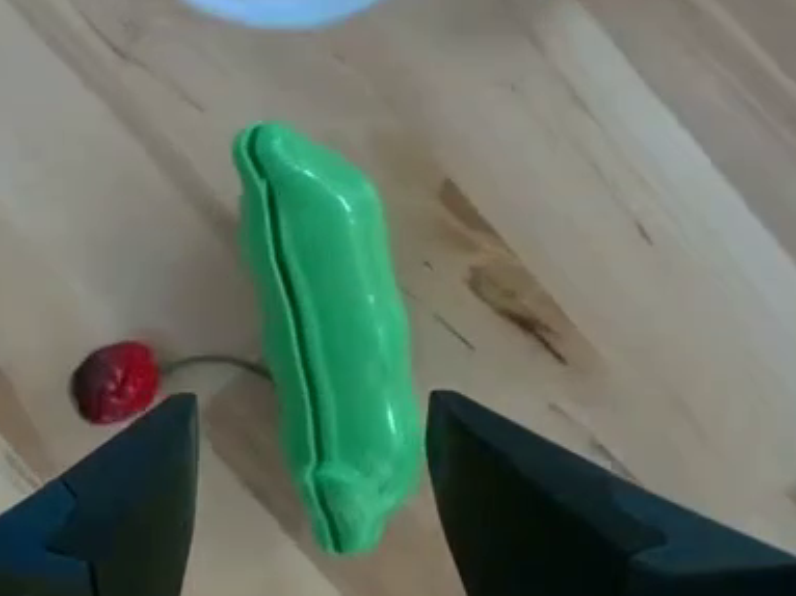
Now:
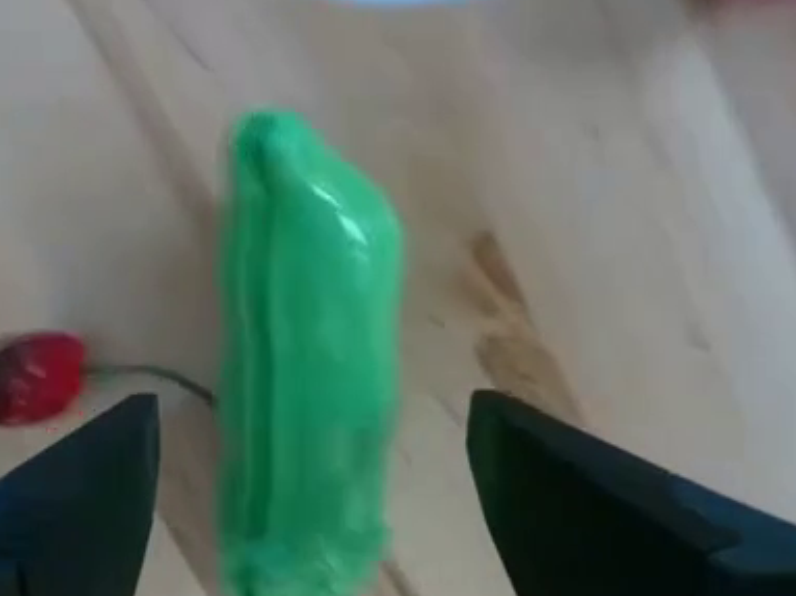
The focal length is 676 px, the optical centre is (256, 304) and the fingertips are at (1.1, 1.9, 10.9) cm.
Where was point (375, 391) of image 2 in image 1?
[392, 327]
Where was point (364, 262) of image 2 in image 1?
[355, 225]
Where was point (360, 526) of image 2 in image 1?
[402, 438]
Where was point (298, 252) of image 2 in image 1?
[302, 226]
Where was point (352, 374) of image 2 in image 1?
[371, 316]
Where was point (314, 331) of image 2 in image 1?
[333, 285]
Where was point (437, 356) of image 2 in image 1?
[435, 293]
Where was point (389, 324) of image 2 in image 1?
[389, 273]
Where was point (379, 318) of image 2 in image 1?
[380, 269]
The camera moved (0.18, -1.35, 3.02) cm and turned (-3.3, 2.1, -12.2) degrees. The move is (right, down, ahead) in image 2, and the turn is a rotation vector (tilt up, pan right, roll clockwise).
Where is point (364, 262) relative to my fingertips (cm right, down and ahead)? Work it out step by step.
In image 1: (355, 225)
Lens distortion: small
Without the rotation = (355, 225) rotated by (3.3, -2.1, 12.2) degrees = (349, 206)
Disparity in y = 206 − 262 = -56 px
Pixels from centre = 206 − 304 = -98 px
Depth = (focal length × move down − pixels from centre × move ahead) / disparity = (676 × (-1.35) − (-98) × 3.02) / (-56) = (-912.6 − (-295.96)) / (-56) = -616.64 / (-56) = 11.0 cm
Right of the camera = (x − centre x) × depth / focal length = (364 − 256) × 11.0 / 676 = 1.8 cm
Down from the camera = (y − centre y) × depth / focal length = (262 − 304) × 11.0 / 676 = -0.7 cm
From the fingertips = (right, down, depth) − fingertips = (1.8, -0.7, 11.0) − (1.1, 1.9, 10.9) = (0.7, -2.6, 0.1) cm
Between the fingers? no
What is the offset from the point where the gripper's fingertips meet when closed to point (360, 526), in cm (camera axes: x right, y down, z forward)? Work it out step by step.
In image 1: (402, 438)
Lens distortion: small
Without the rotation = (402, 438) rotated by (3.3, -2.1, 12.2) degrees = (348, 422)
Disparity in y = 422 − 526 = -104 px
Pixels from centre = 422 − 304 = 118 px
Depth = (focal length × move down − pixels from centre × move ahead) / disparity = (676 × (-1.35) − 118 × 3.02) / (-104) = (-912.6 − 356.36) / (-104) = -1268.96 / (-104) = 12.2 cm
Right of the camera = (x − centre x) × depth / focal length = (360 − 256) × 12.2 / 676 = 1.9 cm
Down from the camera = (y − centre y) × depth / focal length = (526 − 304) × 12.2 / 676 = 4.0 cm
From the fingertips = (right, down, depth) − fingertips = (1.9, 4.0, 12.2) − (1.1, 1.9, 10.9) = (0.8, 2.1, 1.3) cm
Between the fingers? no
